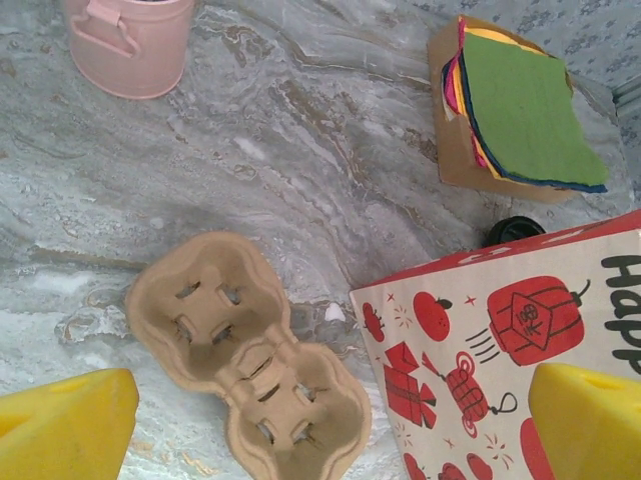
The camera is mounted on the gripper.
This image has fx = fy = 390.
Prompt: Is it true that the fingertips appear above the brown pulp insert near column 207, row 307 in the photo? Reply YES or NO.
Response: NO.

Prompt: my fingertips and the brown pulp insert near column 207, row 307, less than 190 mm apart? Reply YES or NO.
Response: NO.

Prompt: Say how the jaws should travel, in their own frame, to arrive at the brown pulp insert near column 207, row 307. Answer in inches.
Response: Left by 4.0 in, down by 4.6 in and forward by 7.8 in.

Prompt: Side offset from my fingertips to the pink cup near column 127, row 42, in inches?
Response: Left by 5.7 in.

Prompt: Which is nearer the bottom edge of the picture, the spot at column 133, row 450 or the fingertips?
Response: The spot at column 133, row 450.

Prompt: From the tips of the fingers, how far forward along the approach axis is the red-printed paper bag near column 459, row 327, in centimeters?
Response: 14.9 cm.

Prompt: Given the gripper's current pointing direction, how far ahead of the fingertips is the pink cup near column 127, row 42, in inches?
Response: 9.4 in.

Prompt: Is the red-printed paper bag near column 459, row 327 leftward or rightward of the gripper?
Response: Right.

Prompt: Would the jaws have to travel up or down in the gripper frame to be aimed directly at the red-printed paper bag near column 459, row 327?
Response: Down.

